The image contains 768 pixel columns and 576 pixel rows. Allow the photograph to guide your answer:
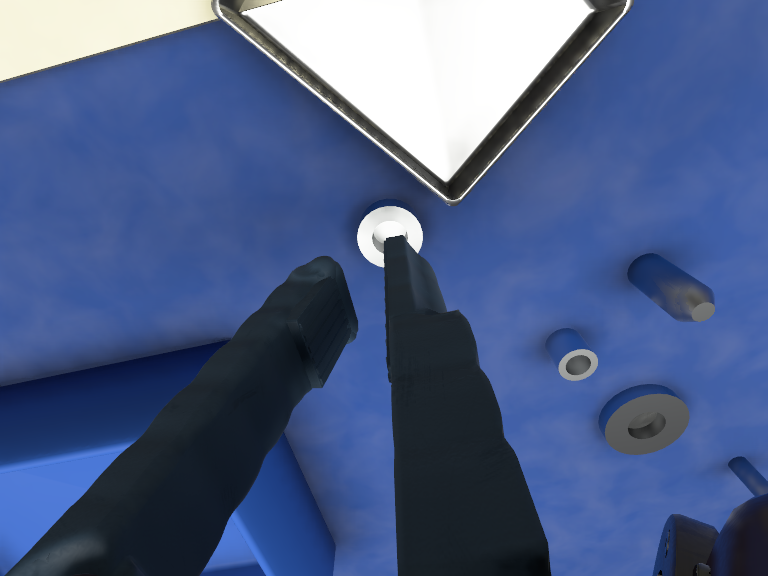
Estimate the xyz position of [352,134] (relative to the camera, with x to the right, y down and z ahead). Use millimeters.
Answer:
(-19, -94, 259)

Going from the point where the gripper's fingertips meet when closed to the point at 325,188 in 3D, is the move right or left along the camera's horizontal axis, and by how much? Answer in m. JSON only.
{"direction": "left", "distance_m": 0.041}

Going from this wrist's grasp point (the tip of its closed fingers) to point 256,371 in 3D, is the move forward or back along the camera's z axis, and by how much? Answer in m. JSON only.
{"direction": "back", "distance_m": 0.066}

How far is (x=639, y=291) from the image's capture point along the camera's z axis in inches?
12.11

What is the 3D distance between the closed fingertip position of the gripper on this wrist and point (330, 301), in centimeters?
3.9

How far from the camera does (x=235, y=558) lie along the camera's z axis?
439 mm

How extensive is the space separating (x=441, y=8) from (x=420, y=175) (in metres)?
0.088

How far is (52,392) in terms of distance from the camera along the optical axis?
311mm

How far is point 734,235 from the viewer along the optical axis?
0.288 m

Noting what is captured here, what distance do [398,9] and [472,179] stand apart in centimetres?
9.9

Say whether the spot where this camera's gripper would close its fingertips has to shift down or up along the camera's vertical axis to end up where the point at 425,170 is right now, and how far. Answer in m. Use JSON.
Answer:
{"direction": "up", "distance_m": 0.067}

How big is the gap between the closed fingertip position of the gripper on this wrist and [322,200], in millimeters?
107

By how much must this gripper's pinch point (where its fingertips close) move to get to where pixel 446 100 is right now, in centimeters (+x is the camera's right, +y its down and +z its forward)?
(3.4, -10.3, 5.3)

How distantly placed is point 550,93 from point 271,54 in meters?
0.143

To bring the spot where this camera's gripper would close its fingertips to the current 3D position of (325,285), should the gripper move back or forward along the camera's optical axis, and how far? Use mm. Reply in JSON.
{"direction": "back", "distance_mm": 30}

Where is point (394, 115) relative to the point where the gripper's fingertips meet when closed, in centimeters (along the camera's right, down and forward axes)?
(0.3, -9.6, 5.6)

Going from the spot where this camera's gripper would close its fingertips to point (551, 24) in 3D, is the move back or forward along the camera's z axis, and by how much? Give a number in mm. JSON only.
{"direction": "forward", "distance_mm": 36}

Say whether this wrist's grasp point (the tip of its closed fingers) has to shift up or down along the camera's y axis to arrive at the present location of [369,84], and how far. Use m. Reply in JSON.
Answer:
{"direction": "up", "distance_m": 0.111}

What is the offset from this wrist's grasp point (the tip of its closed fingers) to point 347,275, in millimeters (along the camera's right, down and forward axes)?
(-29, -3, 108)

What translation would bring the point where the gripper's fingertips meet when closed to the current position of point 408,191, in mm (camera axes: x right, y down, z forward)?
(13, -57, 81)
